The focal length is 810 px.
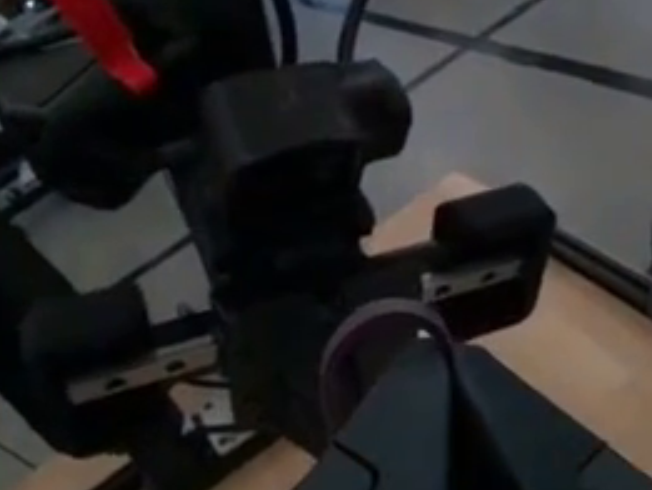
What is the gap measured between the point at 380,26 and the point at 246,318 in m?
3.47

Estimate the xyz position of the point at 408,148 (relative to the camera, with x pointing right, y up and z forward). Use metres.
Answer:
(0.270, 0.311, 2.621)

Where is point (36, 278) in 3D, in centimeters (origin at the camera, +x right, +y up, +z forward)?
(-20.7, -2.4, 59.0)

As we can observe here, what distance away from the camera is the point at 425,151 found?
255.1 centimetres

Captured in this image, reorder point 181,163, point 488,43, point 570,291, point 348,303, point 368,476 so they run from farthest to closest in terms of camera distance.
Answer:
point 488,43, point 570,291, point 181,163, point 348,303, point 368,476

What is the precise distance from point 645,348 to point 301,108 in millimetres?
421

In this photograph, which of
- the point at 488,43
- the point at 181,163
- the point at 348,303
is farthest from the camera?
the point at 488,43

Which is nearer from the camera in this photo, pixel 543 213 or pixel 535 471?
pixel 535 471

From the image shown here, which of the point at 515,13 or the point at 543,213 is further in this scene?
the point at 515,13

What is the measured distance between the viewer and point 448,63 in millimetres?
2972

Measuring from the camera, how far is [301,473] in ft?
2.14

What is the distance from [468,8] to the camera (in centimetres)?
325.6

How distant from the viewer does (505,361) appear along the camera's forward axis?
638 mm

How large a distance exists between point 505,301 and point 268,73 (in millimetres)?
131

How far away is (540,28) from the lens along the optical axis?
2831 mm

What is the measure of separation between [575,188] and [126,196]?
1.79m

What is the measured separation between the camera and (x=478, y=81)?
274.9 centimetres

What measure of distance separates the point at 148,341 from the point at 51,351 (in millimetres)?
33

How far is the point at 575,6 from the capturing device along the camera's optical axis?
2831 mm

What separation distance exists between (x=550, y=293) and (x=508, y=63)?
7.286 ft

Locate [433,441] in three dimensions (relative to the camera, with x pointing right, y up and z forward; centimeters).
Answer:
(1.0, -1.8, 7.5)

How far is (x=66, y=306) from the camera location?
262 mm

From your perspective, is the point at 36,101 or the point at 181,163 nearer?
the point at 181,163
